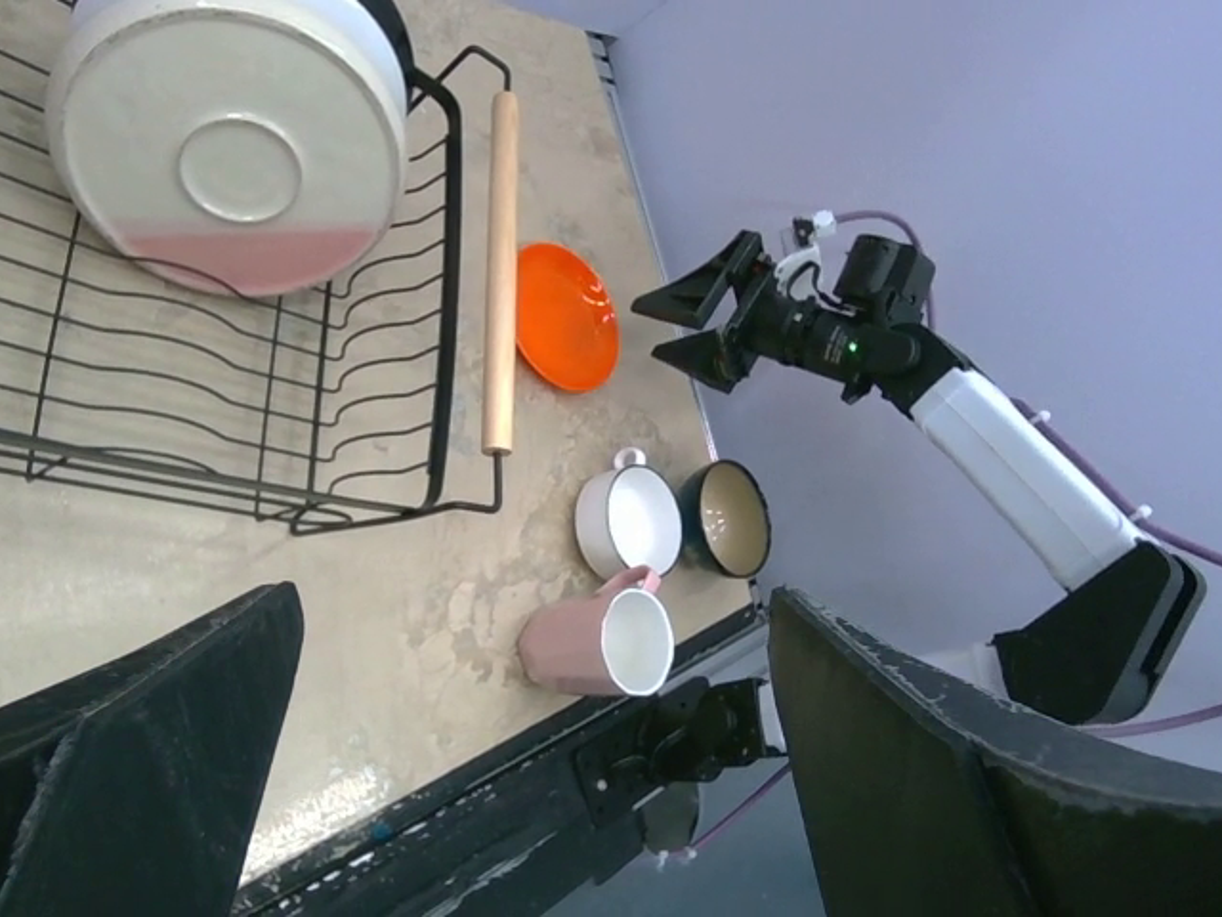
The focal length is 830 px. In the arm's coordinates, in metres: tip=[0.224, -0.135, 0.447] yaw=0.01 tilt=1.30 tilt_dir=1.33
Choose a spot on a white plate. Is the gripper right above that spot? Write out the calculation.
White plate: pixel (226, 100)
Where the gripper would land: (22, 710)
Error right in the image ≈ 0.004 m
Error up in the image ≈ 0.329 m
Image right, in the arm's axes = (cos(yaw), sin(yaw)) = (cos(0.01), sin(0.01)) = (1.000, 0.010)
Image up, in the arm's axes = (-sin(yaw), cos(yaw)) = (-0.010, 1.000)
Move = error right · image right + error up · image up = 0.004 · (1.000, 0.010) + 0.329 · (-0.010, 1.000) = (0.001, 0.329) m
Target = tip + move = (0.224, -0.135) + (0.001, 0.329) = (0.225, 0.194) m
Distance to move = √(0.001² + 0.329²) = 0.329 m
Lined up (within 0.02 m)? 0.329 ≥ 0.02, so no
